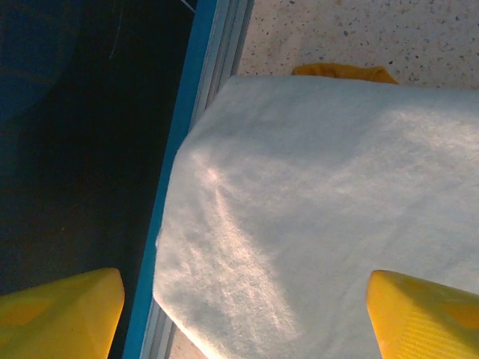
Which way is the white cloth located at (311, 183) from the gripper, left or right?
Right
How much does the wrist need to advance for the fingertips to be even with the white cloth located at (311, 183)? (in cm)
About 8.5 cm
